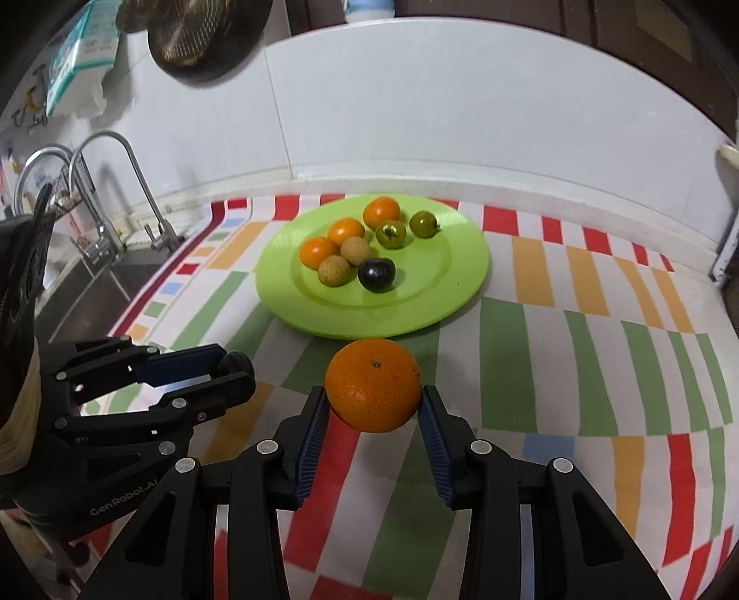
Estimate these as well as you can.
> Could you check which is nearer to the camera, the surface at (x=463, y=139) or the striped cloth at (x=554, y=369)?
striped cloth at (x=554, y=369)
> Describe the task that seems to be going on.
A gripper is holding an orange near a green plate of fruit, seemingly to move it.
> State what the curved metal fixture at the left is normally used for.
dispensing water into the sink
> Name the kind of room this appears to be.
a kitchen
